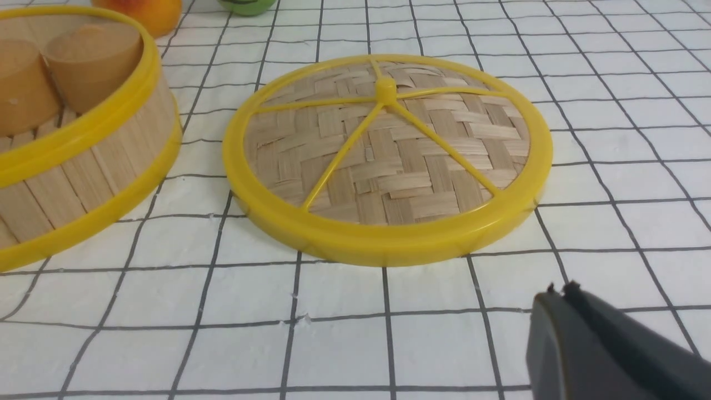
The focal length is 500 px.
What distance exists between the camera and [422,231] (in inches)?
11.24

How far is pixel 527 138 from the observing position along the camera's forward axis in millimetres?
341

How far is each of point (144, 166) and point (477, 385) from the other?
24.7 cm

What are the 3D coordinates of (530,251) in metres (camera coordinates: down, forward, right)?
(0.028, 0.298, 0.103)

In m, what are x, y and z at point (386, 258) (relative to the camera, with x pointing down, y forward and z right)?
(0.031, 0.287, 0.017)

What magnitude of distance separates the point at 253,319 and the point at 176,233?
0.285ft

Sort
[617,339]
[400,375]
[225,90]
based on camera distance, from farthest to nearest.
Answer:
[225,90], [400,375], [617,339]

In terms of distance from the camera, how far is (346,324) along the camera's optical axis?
26.5cm

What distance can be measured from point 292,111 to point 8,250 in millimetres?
196

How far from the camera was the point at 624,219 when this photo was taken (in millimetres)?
316

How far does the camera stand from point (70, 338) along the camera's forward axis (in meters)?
0.264

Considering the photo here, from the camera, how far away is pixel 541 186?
311 mm

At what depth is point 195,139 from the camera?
0.391 m

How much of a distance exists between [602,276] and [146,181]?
0.291 metres

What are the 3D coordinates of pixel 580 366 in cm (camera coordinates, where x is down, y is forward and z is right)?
(2.6, 8.2, 3.6)

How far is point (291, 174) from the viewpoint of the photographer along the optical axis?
0.319 m

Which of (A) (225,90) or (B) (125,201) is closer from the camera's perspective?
(B) (125,201)

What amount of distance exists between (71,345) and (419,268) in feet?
0.620

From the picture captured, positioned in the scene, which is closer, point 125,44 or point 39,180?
point 39,180

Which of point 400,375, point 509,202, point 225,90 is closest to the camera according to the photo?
point 400,375

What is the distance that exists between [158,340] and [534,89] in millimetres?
350

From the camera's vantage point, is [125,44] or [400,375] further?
[125,44]

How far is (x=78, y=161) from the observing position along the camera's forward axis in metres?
0.292
